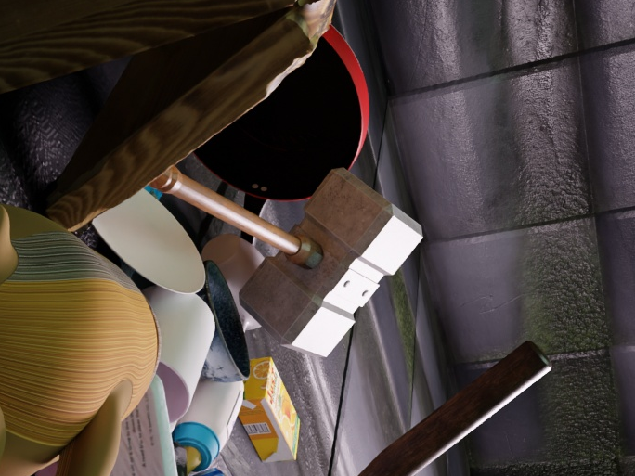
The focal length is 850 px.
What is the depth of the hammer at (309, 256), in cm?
72.6
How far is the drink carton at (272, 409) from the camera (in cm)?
96.6
